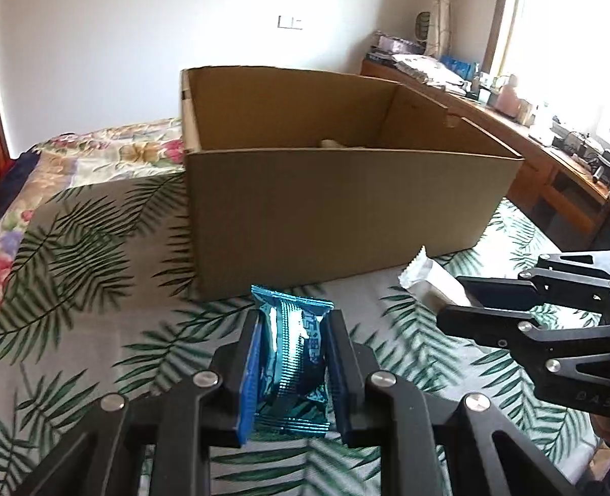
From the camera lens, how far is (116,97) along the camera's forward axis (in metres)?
1.487

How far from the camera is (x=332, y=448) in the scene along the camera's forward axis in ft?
0.516

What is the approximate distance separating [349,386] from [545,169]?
140.0 centimetres

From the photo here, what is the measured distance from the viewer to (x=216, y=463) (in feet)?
0.458

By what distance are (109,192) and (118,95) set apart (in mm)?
1724

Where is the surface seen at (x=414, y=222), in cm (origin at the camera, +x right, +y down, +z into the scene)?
(8.9, -2.0, 24.4)

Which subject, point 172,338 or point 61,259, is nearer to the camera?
point 172,338

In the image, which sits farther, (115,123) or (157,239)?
(115,123)

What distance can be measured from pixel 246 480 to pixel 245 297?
13.5 cm

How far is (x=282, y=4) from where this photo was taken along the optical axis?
1488 millimetres

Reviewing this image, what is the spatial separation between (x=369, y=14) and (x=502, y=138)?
1.325 m

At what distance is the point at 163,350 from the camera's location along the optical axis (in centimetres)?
18.6

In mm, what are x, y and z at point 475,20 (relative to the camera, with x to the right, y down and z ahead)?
(1093, -1425, 1353)

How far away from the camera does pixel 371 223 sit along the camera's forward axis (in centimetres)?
22.2

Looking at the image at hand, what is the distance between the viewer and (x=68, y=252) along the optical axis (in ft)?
0.752

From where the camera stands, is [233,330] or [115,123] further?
[115,123]

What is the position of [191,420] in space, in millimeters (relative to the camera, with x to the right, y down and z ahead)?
(-26, 40, 61)

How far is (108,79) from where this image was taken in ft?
4.533

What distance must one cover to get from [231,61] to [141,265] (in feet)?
6.112

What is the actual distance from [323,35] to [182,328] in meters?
2.123

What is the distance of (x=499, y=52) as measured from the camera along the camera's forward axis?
1344 millimetres

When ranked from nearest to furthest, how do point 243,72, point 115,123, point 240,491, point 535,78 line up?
point 240,491, point 243,72, point 535,78, point 115,123

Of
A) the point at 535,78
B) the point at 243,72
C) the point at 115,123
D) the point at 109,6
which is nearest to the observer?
the point at 243,72
